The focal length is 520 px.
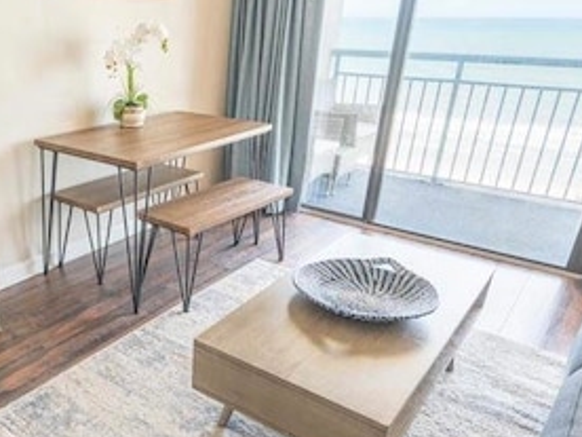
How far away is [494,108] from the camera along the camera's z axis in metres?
4.28

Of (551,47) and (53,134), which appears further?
(551,47)

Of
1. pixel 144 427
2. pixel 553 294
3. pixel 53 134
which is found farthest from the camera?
pixel 553 294

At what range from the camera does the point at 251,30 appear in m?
3.65

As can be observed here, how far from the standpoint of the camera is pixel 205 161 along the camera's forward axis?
3.84m

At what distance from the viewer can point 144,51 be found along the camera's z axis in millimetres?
3048

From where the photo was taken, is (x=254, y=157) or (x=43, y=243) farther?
(x=254, y=157)

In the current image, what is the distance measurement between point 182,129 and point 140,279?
91 centimetres

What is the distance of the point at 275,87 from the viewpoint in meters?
3.65

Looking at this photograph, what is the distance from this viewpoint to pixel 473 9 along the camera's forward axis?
357 centimetres

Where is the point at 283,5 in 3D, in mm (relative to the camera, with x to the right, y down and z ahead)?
(-116, -1359, 3519)

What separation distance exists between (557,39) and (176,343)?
294cm

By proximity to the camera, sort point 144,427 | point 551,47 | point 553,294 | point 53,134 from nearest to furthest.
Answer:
point 144,427, point 53,134, point 553,294, point 551,47

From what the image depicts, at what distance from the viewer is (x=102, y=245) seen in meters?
2.98

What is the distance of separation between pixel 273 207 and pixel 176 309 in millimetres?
1361

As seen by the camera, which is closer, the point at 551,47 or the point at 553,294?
the point at 553,294

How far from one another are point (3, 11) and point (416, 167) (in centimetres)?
324

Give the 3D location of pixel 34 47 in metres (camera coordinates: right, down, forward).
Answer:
(-1.25, -0.84, 2.32)

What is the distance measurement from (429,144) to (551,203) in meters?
0.89

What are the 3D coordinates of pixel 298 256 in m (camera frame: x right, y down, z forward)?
(-0.01, 0.23, 3.27)

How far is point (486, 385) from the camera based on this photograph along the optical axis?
2.28 metres

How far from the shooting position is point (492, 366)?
7.91 ft

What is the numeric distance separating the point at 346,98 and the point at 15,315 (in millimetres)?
2821
